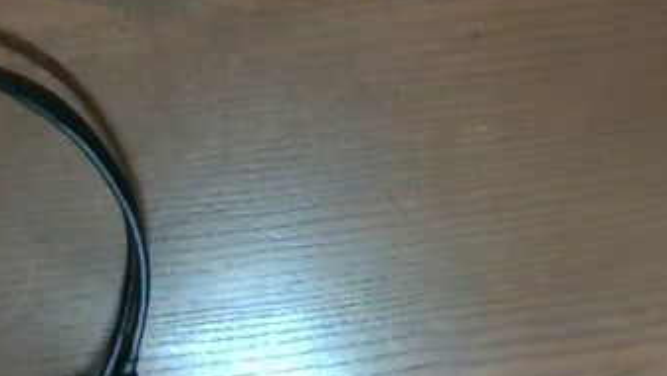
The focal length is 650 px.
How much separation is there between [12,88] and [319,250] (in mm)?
122

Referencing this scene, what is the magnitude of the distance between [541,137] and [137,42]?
159mm

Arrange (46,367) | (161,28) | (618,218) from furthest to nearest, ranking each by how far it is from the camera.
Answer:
(618,218), (46,367), (161,28)

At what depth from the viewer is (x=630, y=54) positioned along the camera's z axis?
0.857 ft

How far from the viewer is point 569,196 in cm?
27.1

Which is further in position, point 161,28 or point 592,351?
point 592,351

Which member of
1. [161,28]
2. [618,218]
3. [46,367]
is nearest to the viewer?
[161,28]

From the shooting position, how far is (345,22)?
0.24 m

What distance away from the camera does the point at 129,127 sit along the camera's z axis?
0.762 ft

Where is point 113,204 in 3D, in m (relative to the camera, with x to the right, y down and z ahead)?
(-0.079, 0.006, 0.237)

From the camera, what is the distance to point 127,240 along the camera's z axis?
0.790 feet

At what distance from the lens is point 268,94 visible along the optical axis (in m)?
0.24

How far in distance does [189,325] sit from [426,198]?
10.7cm

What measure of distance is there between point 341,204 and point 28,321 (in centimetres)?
12.5

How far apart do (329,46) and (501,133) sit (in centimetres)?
7.8

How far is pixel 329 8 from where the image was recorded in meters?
0.23

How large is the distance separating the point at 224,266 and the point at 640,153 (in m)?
0.18

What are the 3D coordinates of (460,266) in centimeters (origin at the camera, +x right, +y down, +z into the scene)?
(5.4, 3.3, 26.9)

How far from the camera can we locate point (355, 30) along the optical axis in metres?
0.24

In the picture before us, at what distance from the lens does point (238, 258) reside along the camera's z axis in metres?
0.25

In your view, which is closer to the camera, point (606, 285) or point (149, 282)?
point (149, 282)

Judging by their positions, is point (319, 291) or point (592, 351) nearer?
point (319, 291)

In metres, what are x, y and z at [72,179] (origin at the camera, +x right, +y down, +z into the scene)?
(-0.092, -0.003, 0.233)
